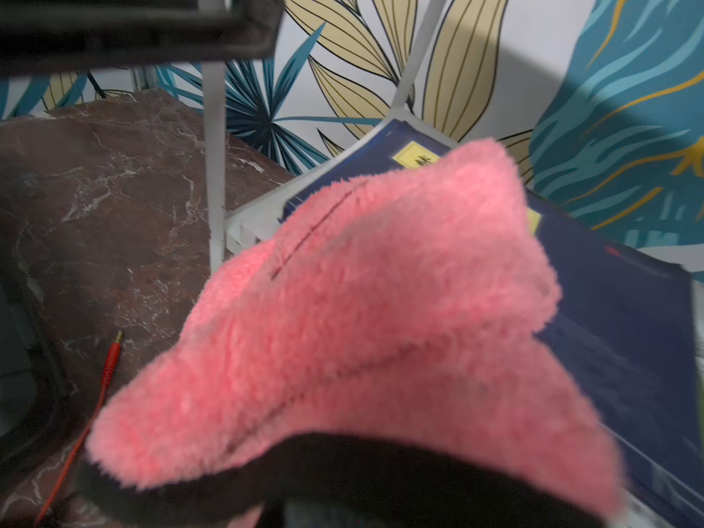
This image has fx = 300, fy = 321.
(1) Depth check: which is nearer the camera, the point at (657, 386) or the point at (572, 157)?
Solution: the point at (657, 386)
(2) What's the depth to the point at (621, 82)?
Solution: 31.6cm
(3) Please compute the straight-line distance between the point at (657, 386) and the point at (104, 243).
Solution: 45.7cm
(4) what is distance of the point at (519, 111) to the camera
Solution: 35.9cm
